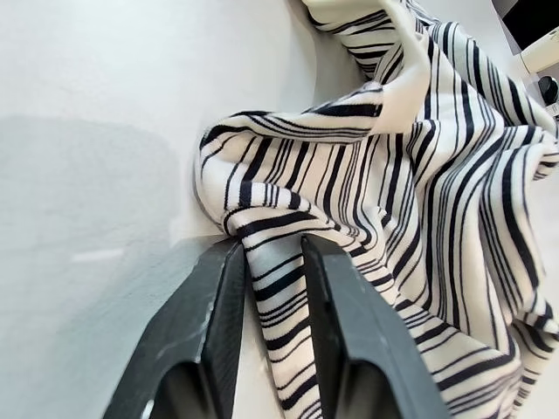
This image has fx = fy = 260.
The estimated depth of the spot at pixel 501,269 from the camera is 4.8 inches.
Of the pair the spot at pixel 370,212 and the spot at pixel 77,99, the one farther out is the spot at pixel 370,212.
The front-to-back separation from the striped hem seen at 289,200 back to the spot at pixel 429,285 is 1.1 inches.
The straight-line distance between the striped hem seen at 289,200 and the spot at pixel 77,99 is 3.0 inches.
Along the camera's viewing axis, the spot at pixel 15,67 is 3.0 inches out.
